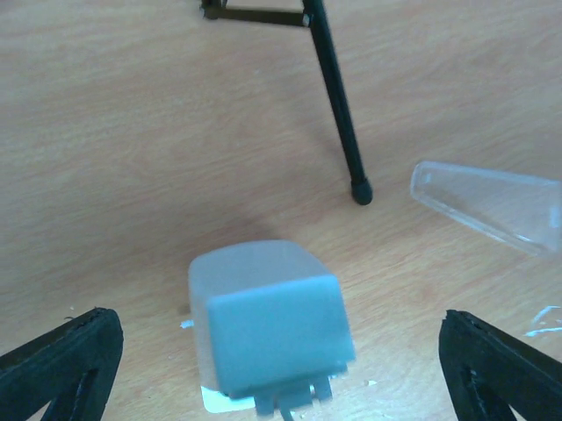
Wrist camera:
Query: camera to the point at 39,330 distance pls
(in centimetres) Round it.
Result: 26cm
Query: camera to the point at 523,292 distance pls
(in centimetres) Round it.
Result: 31cm
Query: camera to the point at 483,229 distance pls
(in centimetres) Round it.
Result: 32cm
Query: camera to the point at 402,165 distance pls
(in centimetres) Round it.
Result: 33cm
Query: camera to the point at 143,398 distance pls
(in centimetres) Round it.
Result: 25cm
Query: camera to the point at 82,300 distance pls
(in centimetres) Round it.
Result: 27cm
